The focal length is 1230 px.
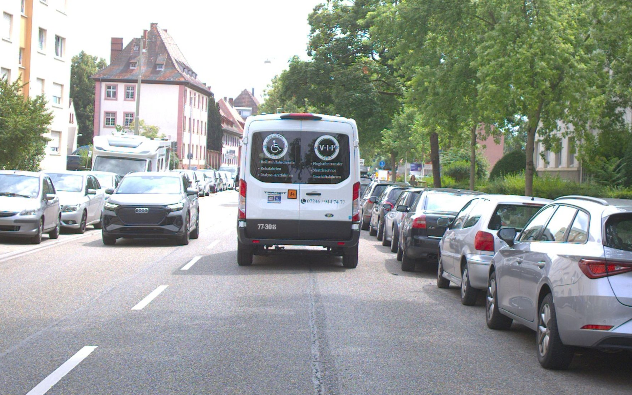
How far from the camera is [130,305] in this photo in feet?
47.2

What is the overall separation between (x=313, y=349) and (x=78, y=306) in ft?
14.9

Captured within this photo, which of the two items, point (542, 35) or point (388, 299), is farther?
point (542, 35)

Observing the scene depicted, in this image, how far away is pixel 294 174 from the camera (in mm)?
18916

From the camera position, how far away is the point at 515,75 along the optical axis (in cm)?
3343

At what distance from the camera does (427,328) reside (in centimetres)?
1270

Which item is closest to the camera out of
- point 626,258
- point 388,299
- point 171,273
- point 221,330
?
point 626,258

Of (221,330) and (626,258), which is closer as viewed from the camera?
(626,258)

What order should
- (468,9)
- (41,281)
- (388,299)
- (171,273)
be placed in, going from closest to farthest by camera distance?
(388,299) < (41,281) < (171,273) < (468,9)

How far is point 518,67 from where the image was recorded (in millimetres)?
33497

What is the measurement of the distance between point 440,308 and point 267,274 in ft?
16.0

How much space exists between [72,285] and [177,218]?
383 inches

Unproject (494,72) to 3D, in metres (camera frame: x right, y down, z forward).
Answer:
(4.99, -3.46, 34.20)

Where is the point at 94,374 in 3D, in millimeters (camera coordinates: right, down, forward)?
(-1666, 1321, 9242)

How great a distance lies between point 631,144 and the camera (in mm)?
38584

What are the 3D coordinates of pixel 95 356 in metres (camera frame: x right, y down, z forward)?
(-1.85, 1.32, 10.29)

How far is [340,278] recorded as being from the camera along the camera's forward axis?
18616 mm

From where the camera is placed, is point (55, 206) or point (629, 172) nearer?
point (55, 206)

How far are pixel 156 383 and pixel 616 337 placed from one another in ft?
11.3

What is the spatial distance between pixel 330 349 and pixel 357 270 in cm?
919

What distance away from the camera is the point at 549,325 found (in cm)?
1036

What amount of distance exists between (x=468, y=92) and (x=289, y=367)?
95.1 feet

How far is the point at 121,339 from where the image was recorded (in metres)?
11.2
